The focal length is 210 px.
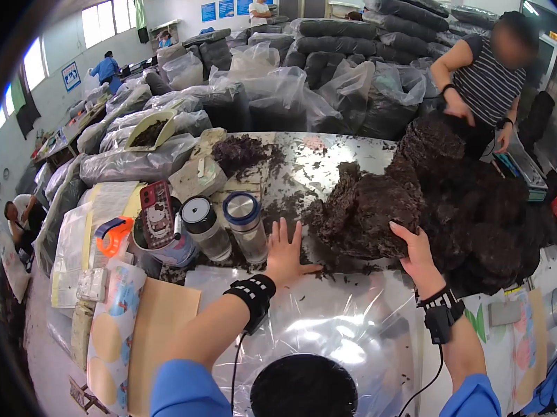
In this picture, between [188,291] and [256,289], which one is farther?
[188,291]

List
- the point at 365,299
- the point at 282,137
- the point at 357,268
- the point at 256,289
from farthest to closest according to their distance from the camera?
the point at 282,137 > the point at 357,268 > the point at 365,299 > the point at 256,289

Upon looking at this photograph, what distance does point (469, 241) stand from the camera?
390 millimetres

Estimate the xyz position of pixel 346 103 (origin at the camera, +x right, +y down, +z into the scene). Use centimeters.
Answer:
(52.0, -86.6, 152.9)

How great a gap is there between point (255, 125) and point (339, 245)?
1.120 metres

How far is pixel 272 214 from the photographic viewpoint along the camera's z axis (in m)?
0.575

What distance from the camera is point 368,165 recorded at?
69.6 centimetres

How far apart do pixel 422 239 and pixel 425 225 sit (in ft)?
0.383

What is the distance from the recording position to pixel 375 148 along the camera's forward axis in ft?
2.489

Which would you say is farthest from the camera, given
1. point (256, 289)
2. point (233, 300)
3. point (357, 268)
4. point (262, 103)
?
point (262, 103)

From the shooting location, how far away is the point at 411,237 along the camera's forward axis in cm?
33.8

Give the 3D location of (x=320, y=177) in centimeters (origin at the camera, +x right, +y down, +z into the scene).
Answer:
(13.1, -9.8, 66.8)

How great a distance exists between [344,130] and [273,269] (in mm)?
1505

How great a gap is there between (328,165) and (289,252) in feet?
1.236

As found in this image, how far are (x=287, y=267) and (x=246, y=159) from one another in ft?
1.266

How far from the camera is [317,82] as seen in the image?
74.84 inches

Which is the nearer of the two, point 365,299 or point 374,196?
point 374,196

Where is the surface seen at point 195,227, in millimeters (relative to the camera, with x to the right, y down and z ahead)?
(-156, 32, 377)

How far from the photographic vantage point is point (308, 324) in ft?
1.389

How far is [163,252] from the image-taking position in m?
0.404

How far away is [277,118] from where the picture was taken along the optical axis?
4.069ft

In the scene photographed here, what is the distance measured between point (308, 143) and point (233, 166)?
0.994 feet

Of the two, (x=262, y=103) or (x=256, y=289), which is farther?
(x=262, y=103)
